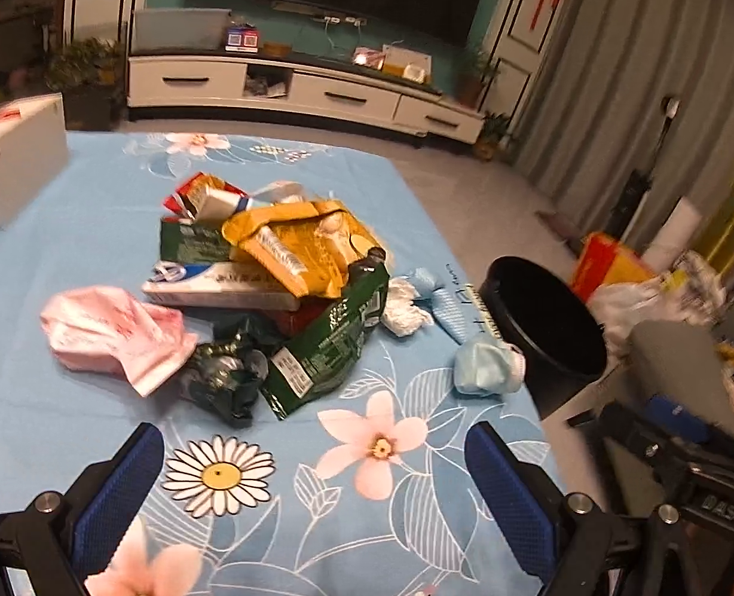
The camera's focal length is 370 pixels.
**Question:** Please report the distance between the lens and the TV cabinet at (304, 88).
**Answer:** 168.1cm, roughly.

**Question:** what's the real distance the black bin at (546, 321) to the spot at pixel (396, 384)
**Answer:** About 38.6cm.

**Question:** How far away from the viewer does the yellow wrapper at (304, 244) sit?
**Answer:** About 26.8cm.

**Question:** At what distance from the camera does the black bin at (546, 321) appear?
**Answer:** Somewhere near 57.4cm.

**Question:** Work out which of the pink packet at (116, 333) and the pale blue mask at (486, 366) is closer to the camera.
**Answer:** The closer one is the pink packet.

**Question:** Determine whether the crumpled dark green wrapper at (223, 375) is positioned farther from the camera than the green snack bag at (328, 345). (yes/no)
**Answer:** No

